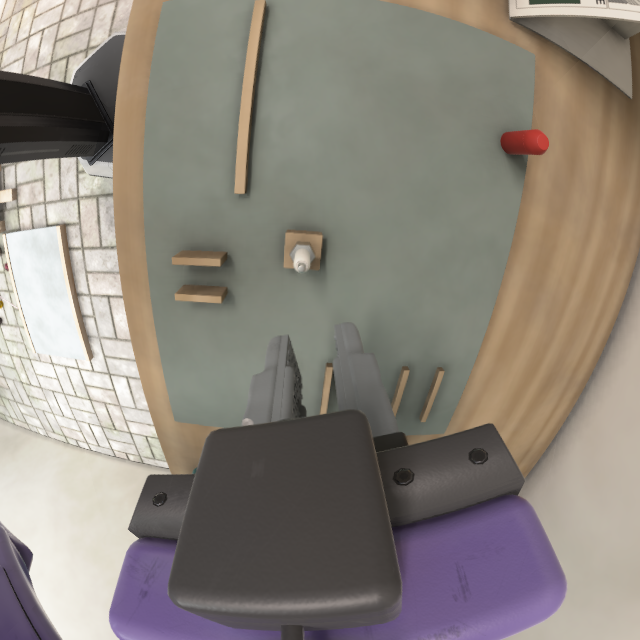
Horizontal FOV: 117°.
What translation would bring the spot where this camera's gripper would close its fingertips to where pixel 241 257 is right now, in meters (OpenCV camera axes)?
(-0.061, -0.066, 0.085)

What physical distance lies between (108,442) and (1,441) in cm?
108.1

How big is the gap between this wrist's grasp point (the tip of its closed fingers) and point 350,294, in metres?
0.112

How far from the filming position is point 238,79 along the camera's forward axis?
0.179 meters

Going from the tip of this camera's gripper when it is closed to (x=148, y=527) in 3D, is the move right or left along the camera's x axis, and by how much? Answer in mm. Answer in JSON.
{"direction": "left", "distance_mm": 40}

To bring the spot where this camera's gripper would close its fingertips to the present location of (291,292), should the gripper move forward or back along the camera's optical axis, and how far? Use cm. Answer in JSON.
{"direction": "forward", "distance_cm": 10.0}

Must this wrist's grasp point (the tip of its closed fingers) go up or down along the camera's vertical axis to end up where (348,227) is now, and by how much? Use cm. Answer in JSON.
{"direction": "up", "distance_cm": 8.8}

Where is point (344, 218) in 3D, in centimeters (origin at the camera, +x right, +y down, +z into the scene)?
(1.9, -7.8, 23.1)

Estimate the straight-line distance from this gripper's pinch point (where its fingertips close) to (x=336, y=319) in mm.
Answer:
115

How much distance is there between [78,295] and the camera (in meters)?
1.105

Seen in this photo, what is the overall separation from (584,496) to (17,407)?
9.184 ft

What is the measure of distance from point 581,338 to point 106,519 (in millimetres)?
2047

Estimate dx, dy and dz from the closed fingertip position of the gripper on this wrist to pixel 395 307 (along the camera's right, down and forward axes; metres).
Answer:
(0.067, -0.027, 0.109)

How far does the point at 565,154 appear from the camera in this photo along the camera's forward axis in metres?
0.209

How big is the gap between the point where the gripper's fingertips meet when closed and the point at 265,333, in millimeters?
125

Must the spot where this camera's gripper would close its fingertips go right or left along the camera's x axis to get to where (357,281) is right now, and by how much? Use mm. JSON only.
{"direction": "right", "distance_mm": 32}

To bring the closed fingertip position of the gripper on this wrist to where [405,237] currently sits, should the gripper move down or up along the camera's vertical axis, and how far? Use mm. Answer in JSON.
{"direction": "up", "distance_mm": 82}

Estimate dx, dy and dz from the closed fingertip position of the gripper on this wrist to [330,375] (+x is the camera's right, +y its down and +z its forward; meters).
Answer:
(0.011, 0.035, 0.129)

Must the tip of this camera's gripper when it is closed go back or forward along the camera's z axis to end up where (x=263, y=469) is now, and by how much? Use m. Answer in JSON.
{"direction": "back", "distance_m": 0.112}

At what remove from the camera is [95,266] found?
105.2 centimetres
